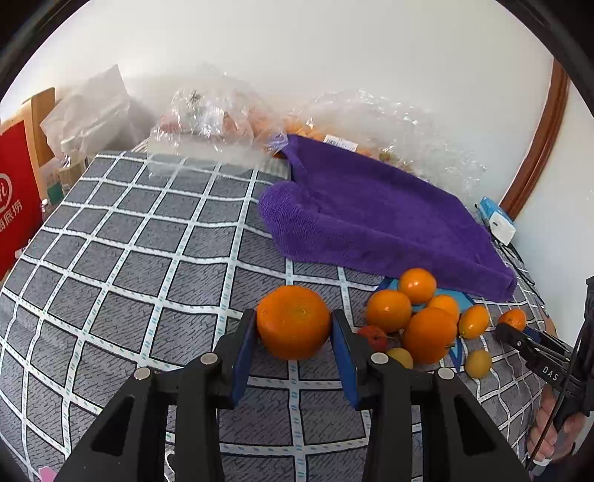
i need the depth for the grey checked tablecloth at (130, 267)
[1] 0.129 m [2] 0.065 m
1

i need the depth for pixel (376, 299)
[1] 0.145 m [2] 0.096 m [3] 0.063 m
1

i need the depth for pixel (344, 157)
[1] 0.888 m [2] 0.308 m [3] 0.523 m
2

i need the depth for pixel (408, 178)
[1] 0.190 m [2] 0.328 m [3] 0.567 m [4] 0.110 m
2

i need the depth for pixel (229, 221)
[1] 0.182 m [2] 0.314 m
1

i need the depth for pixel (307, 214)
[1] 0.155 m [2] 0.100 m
1

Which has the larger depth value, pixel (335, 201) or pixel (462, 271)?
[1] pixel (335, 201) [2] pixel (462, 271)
1

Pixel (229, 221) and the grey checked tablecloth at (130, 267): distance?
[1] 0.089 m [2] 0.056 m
1

